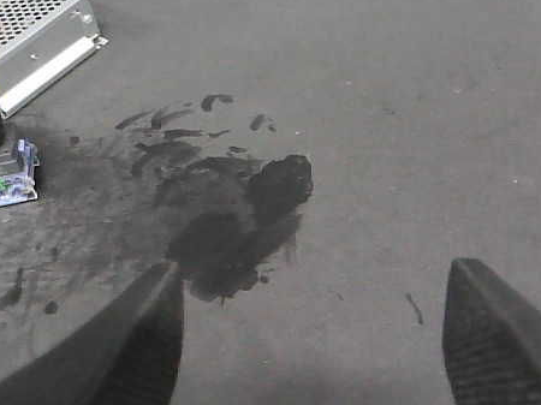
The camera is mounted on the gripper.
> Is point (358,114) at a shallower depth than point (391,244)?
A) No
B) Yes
A)
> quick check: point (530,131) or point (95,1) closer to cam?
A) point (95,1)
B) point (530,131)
B)
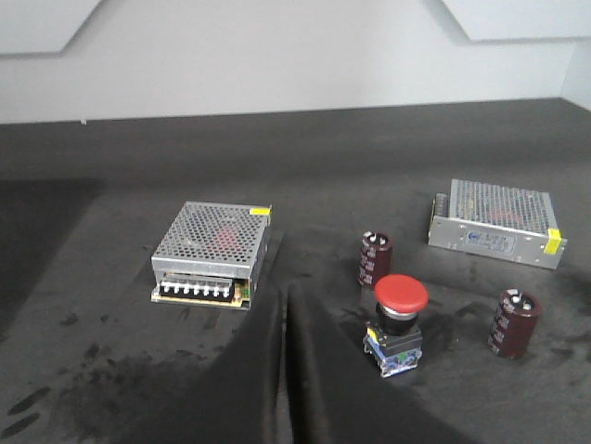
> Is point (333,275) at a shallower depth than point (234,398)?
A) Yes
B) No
B)
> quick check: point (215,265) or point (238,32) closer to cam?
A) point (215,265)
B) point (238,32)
A)
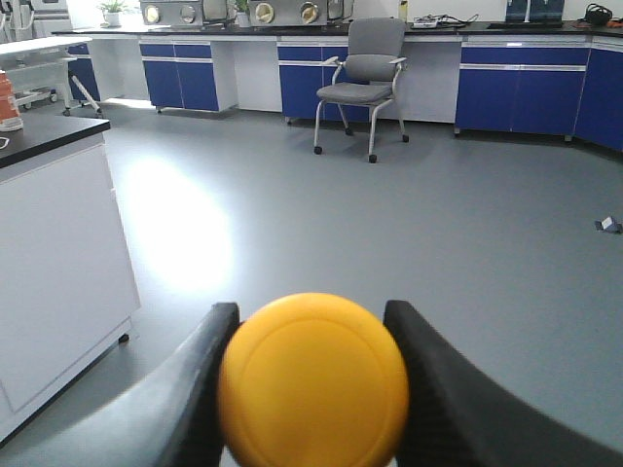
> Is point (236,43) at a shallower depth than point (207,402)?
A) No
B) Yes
A)
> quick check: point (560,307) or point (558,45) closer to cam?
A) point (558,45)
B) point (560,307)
B)
